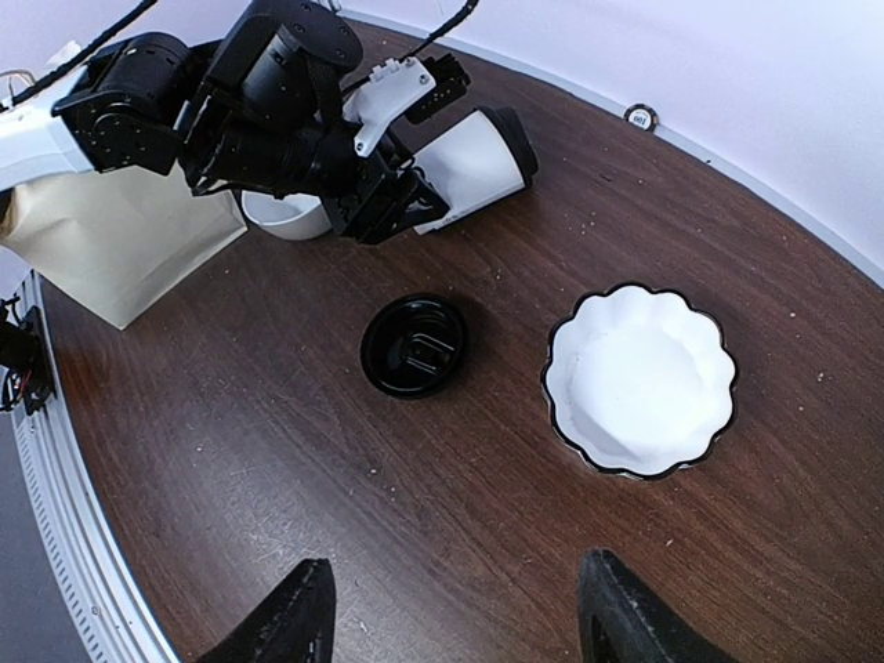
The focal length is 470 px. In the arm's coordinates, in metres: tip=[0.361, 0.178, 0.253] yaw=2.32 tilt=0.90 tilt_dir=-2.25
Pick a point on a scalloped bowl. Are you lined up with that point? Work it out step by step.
Scalloped bowl: at (640, 377)
Spot straight below the gripper: (519, 556)
Gap right in the image: about 0.100 m
Gap up in the image: about 0.122 m
Image right, in the arm's axes = (cos(yaw), sin(yaw)) = (cos(2.32), sin(2.32)) = (-0.681, 0.732)
Image up, in the arm's axes = (-sin(yaw), cos(yaw)) = (-0.732, -0.681)
Move = gap right * image right + gap up * image up = 0.100 * (-0.681, 0.732) + 0.122 * (-0.732, -0.681) = (-0.157, -0.010) m
New position = tip + move = (0.361, 0.178) + (-0.157, -0.010) = (0.204, 0.168) m
Length of the move = sqrt((-0.157)^2 + (-0.010)^2) = 0.157 m
Lined up (within 0.02 m)? 0.157 >= 0.02, so no
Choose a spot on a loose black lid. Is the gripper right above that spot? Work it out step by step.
Loose black lid: at (413, 344)
Spot straight below the gripper: (519, 556)
Gap right in the image: about -0.075 m
Gap up in the image: about 0.169 m
Image right, in the arm's axes = (cos(yaw), sin(yaw)) = (cos(2.32), sin(2.32)) = (-0.681, 0.732)
Image up, in the arm's axes = (-sin(yaw), cos(yaw)) = (-0.732, -0.681)
Move = gap right * image right + gap up * image up = -0.075 * (-0.681, 0.732) + 0.169 * (-0.732, -0.681) = (-0.073, -0.170) m
New position = tip + move = (0.361, 0.178) + (-0.073, -0.170) = (0.288, 0.008) m
Length of the move = sqrt((-0.073)^2 + (-0.170)^2) = 0.185 m
Lined up (within 0.02 m)? 0.185 >= 0.02, so no
